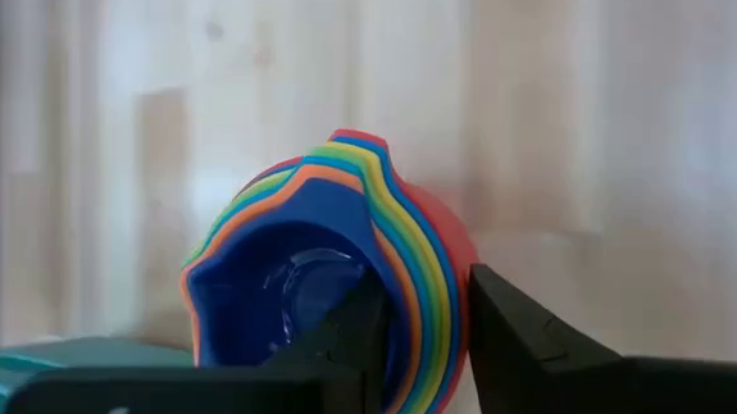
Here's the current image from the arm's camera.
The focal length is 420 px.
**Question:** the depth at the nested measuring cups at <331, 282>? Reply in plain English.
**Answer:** The nested measuring cups at <331, 282> sits 11.1 cm from the camera.

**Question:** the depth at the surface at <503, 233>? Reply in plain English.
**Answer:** The surface at <503, 233> sits 14.1 cm from the camera.

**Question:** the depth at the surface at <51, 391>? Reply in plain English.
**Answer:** The surface at <51, 391> sits 3.7 cm from the camera.

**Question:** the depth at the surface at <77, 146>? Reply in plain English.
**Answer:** The surface at <77, 146> sits 22.7 cm from the camera.

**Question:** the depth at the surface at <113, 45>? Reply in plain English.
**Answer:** The surface at <113, 45> sits 21.7 cm from the camera.

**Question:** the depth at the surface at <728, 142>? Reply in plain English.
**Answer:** The surface at <728, 142> sits 11.7 cm from the camera.

